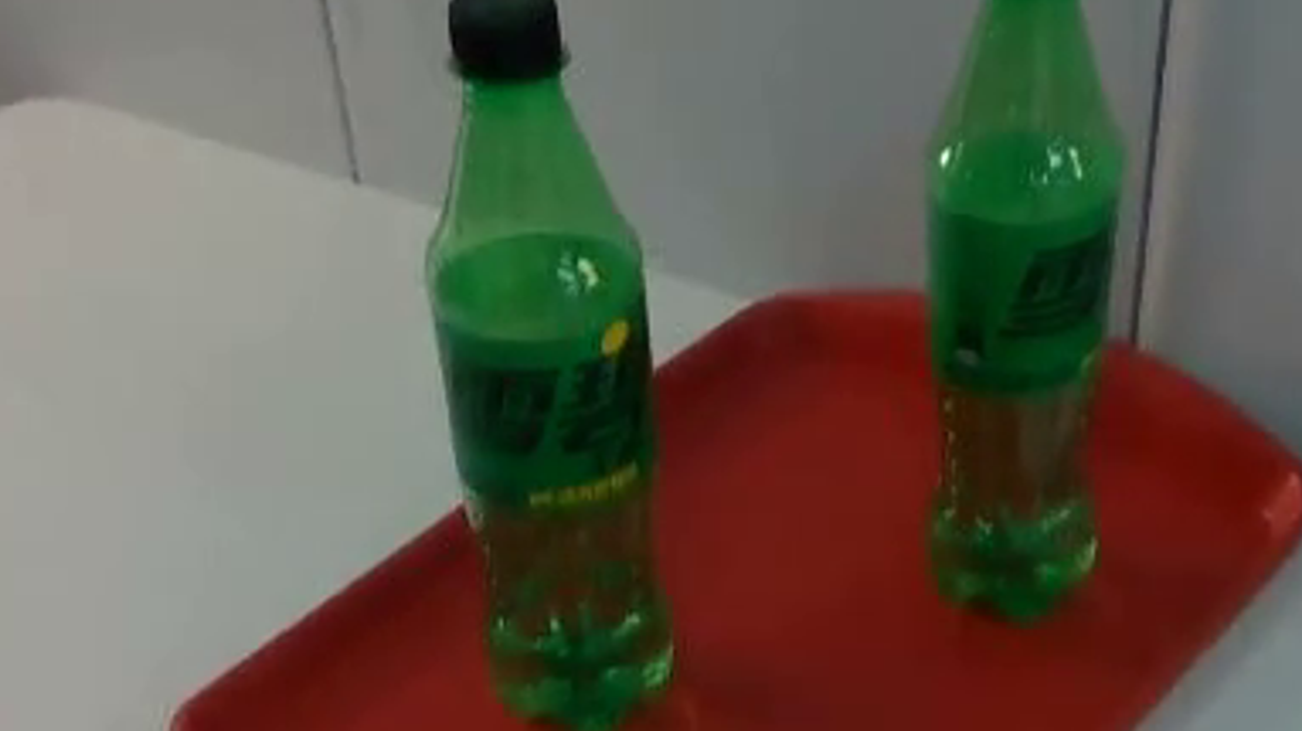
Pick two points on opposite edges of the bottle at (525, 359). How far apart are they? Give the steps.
True span ≈ 5.8 cm
Edge pixels: (443, 367), (646, 349)
Apparent span = √((646 - 443)² + (367 - 349)²) = 204 px
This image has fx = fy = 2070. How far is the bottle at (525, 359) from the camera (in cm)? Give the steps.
Depth = focal length · true span / apparent span = 2070 · 5.8 / 204 = 58.9 cm
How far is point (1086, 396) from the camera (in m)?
0.671
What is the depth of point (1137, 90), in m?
0.732
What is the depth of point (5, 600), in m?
0.751
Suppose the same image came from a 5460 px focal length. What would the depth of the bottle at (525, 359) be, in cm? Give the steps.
Depth = focal length · true span / apparent span = 5460 · 5.8 / 204 = 155.2 cm
